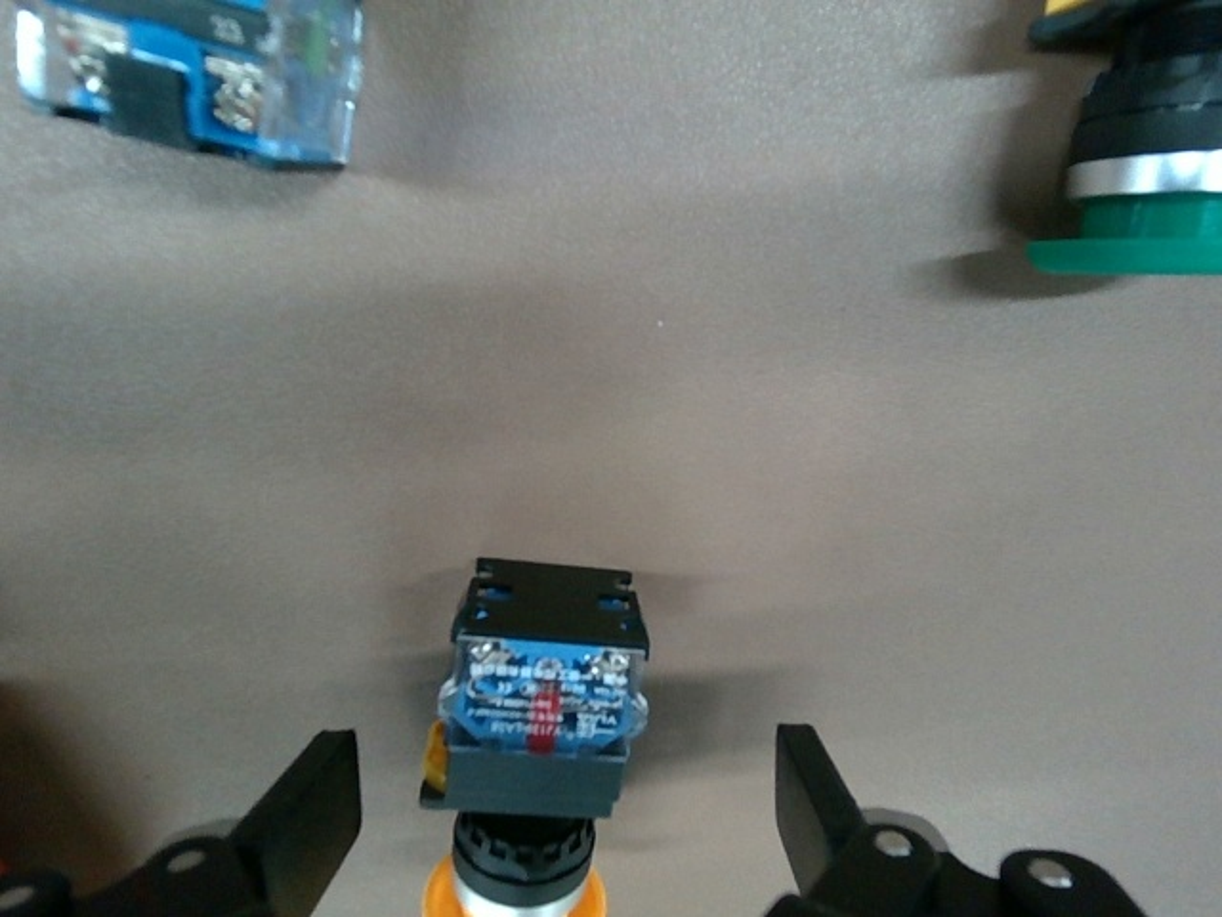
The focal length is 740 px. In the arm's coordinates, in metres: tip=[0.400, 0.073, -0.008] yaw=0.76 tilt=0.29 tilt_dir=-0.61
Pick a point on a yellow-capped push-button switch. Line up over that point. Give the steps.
Yellow-capped push-button switch: pixel (541, 711)
Where the gripper would land: (570, 746)
Gap right in the picture ≈ -0.004 m
Gap up in the picture ≈ 0.029 m
Picture right, in the arm's axes = (cos(yaw), sin(yaw)) = (cos(0.76), sin(0.76)) = (0.725, 0.689)
Picture up, in the arm's axes = (-sin(yaw), cos(yaw)) = (-0.689, 0.725)
Move = gap right × picture right + gap up × picture up = -0.004 × (0.725, 0.689) + 0.029 × (-0.689, 0.725) = (-0.023, 0.018) m
New position = tip + move = (0.400, 0.073) + (-0.023, 0.018) = (0.377, 0.091) m
Length of the move = √((-0.023)² + 0.018²) = 0.029 m
Lined up before the move (within 0.02 m)? 0.029 ≥ 0.02, so no
